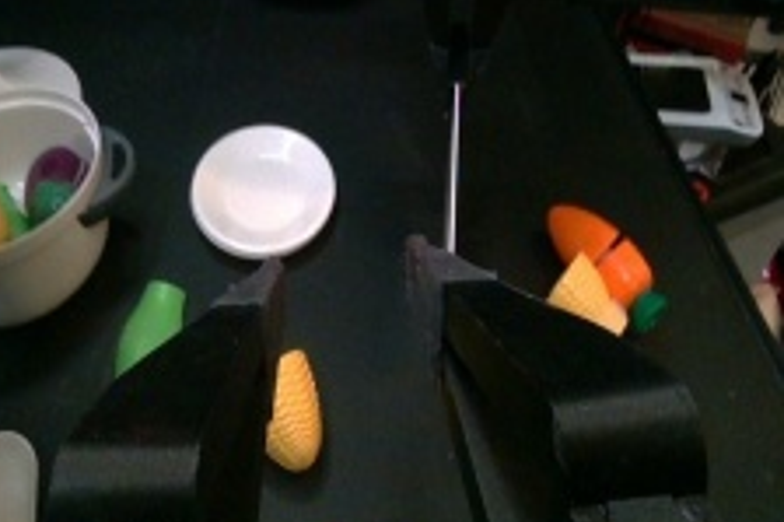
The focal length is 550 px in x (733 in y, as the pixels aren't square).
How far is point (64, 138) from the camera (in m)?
0.38
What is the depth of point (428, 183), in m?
0.42
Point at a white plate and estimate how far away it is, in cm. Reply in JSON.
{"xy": [260, 194], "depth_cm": 39.6}
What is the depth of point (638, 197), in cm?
42.1
